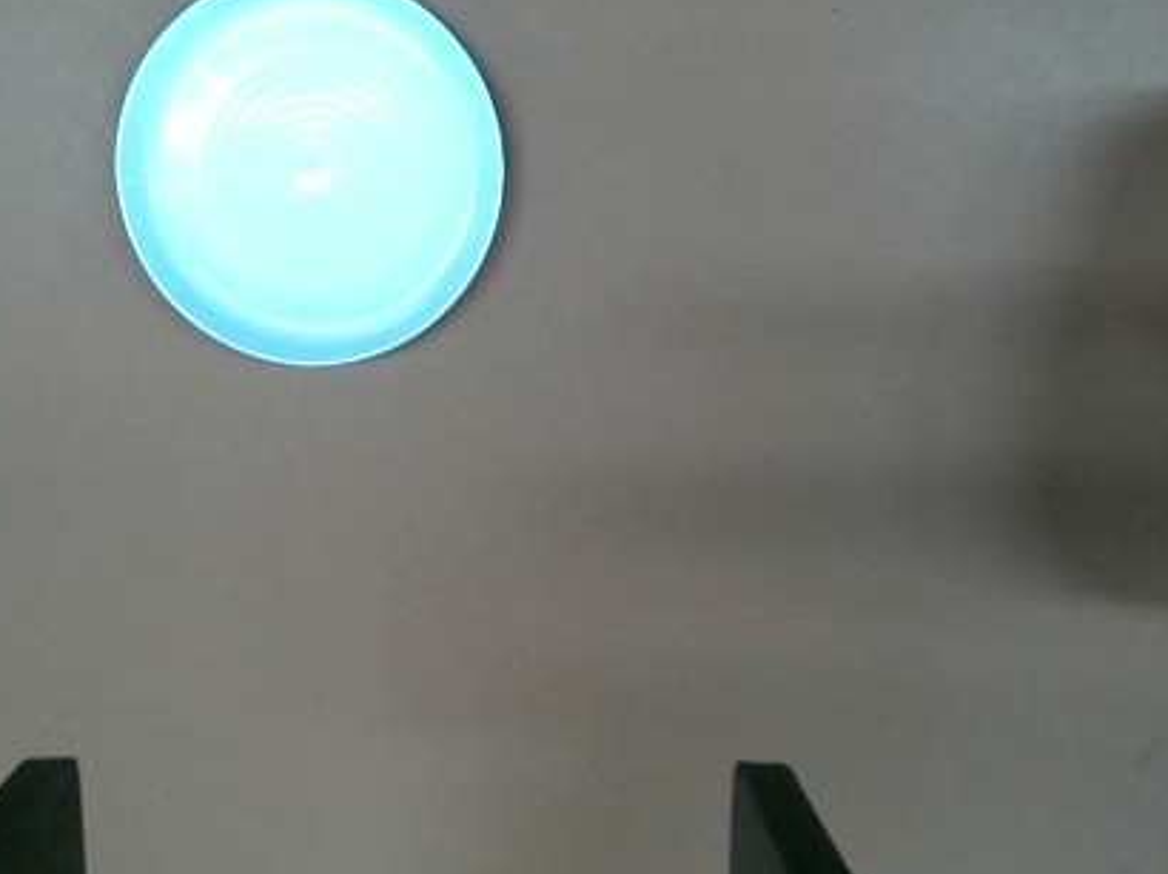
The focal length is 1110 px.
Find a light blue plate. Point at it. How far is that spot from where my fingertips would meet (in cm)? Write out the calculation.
Where the fingertips would meet: at (407, 825), depth: about 16.4 cm
Light blue plate: at (306, 160), depth: about 53.4 cm
Forward = object depth - fingertip depth = 53.4 - 16.4 = 37.0 cm
Right of the fingertips: about -7.2 cm
Down from the fingertips: about -18.2 cm
Total distance = sqrt(forward^2 + right^2 + down^2) = sqrt(37.0^2 + (-7.2)^2 + (-18.2)^2) = 41.9 cm
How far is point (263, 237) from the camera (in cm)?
54.3
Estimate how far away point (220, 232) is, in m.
0.54
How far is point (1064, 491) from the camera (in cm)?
55.7
